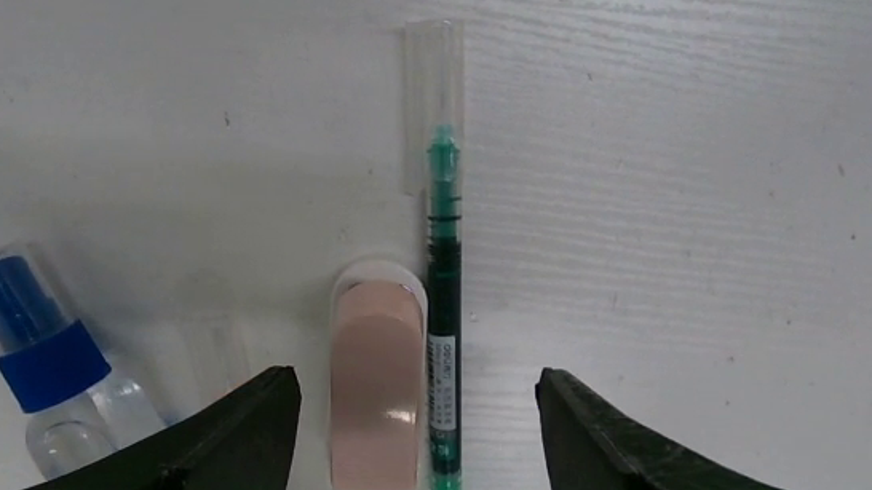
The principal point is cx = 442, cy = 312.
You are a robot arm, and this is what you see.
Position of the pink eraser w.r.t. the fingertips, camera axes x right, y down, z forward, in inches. (-0.3, -0.6, -0.2)
